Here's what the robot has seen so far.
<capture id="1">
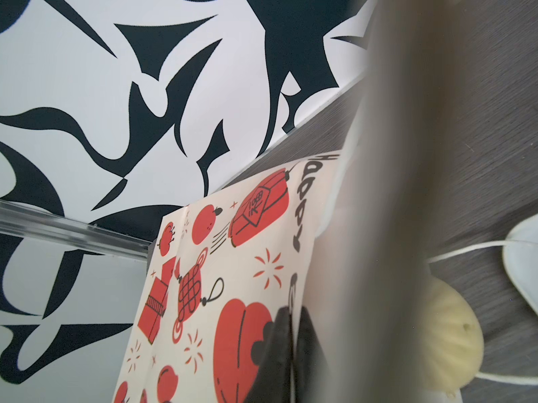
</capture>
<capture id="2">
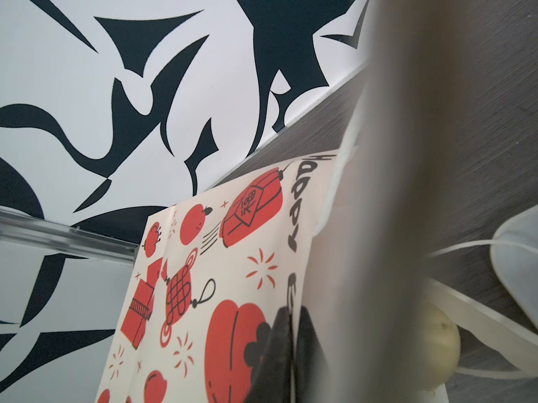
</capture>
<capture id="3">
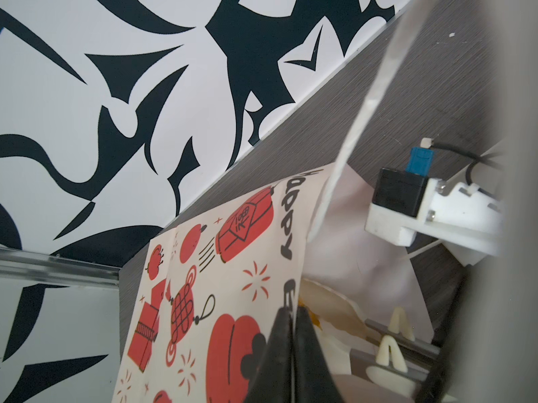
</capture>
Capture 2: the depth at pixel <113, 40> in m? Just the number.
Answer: 0.276
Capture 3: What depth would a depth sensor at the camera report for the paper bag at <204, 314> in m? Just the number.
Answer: 0.137
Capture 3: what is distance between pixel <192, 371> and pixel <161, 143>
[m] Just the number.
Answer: 0.359
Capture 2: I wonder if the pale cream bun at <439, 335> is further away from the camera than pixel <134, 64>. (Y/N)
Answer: N
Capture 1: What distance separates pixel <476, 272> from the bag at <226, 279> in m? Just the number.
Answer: 0.209
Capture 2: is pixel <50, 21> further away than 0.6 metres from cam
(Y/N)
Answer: N
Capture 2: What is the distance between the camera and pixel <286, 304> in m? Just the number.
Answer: 0.094
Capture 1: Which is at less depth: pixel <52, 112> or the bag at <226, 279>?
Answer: bag at <226, 279>
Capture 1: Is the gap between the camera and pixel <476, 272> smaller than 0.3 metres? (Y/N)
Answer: Y
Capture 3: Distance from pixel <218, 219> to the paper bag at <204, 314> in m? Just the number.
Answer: 0.059
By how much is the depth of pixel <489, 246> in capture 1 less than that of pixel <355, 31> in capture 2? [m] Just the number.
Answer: 0.143
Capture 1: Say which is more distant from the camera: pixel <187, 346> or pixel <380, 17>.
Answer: pixel <380, 17>
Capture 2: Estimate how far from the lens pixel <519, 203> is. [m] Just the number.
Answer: 0.174
